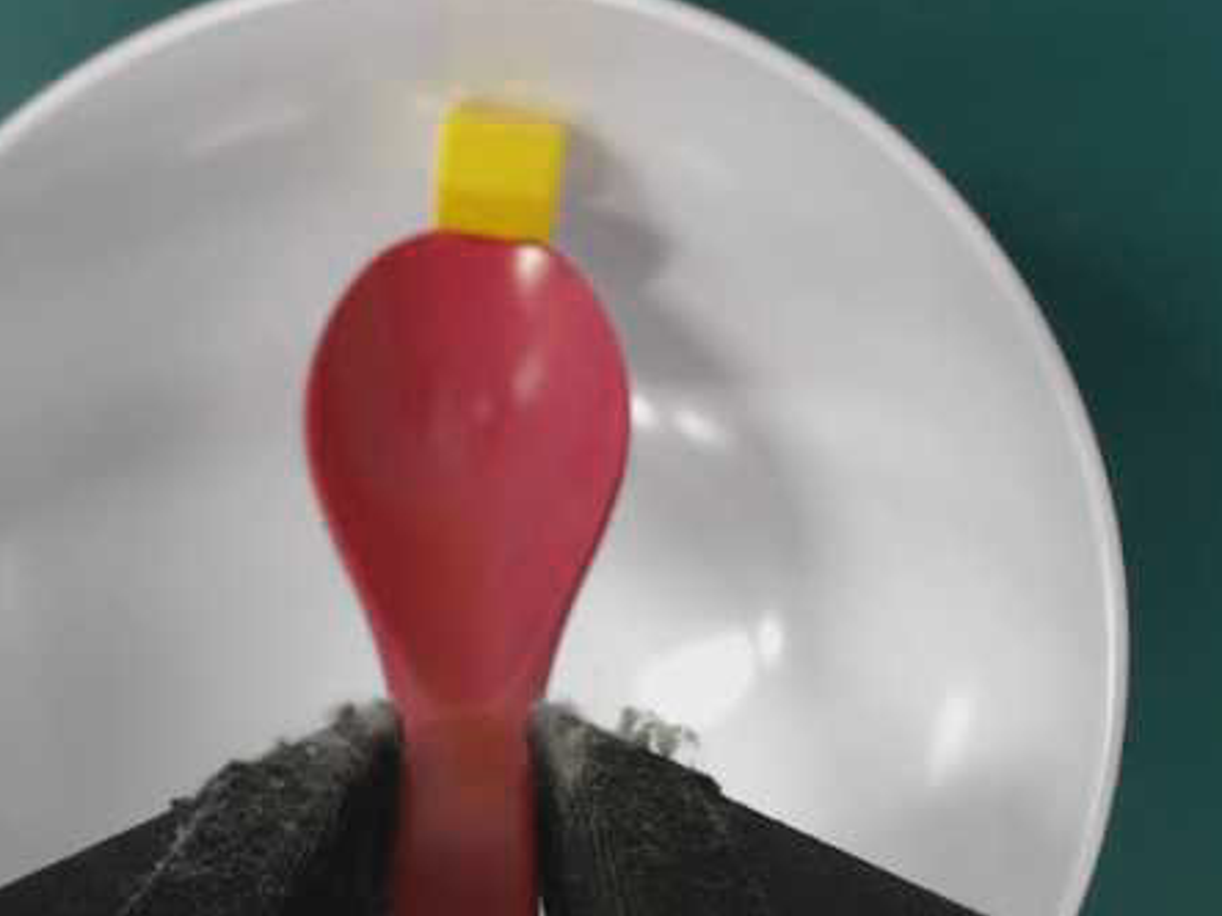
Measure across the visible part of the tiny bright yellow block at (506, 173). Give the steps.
Real size ~ 1.4 cm
Edge pixels: (437, 163), (560, 182)
Size in pixels = sqrt((560 - 437)**2 + (182 - 163)**2) = 124 px
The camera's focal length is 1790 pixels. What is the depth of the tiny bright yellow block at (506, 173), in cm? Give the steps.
Depth = focal length * real size / size in pixels = 1790 * 1.4 / 124 = 20.2 cm
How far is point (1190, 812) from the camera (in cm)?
25.5
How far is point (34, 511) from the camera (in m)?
0.23
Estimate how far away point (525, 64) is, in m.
0.21
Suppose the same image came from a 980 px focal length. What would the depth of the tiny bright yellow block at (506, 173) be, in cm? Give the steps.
Depth = focal length * real size / size in pixels = 980 * 1.4 / 124 = 11.1 cm
